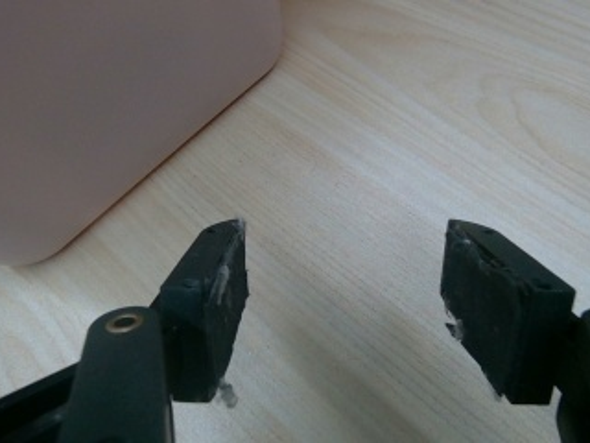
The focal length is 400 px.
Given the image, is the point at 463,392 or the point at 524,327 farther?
the point at 463,392

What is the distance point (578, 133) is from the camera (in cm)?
14.6

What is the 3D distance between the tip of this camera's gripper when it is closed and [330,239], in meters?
0.028

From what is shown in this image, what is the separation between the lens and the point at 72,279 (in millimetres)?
144

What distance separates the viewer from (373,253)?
13.5 centimetres

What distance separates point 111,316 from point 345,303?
7.8cm

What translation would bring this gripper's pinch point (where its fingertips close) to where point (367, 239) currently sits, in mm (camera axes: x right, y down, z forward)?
(12, 0, 26)

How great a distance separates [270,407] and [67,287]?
8.3cm

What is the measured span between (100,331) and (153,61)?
0.304ft

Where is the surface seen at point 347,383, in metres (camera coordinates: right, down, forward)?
(0.016, 0.048, 0.119)

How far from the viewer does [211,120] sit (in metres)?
0.168

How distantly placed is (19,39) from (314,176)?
0.095m

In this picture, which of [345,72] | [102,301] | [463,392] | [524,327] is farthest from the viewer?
[345,72]

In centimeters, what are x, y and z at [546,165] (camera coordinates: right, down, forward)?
(9.2, -2.1, 14.2)

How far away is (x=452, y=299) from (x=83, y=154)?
0.381ft

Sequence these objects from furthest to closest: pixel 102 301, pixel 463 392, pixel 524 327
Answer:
1. pixel 102 301
2. pixel 463 392
3. pixel 524 327

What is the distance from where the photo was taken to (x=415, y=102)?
0.161 metres

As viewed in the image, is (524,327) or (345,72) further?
(345,72)

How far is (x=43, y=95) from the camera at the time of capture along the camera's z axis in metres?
0.108

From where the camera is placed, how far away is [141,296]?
0.455 feet

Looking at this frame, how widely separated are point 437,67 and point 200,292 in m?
0.147

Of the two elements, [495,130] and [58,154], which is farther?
[495,130]

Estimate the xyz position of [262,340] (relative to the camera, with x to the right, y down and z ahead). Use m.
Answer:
(-0.010, 0.038, 0.127)

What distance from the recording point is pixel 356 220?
0.464 ft

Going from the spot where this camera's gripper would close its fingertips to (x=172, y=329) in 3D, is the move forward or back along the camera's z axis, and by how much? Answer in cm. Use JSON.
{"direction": "back", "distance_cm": 4.1}

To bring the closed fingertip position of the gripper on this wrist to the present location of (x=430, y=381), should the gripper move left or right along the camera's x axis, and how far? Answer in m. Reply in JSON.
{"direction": "right", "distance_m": 0.027}

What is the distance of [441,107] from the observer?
158 mm
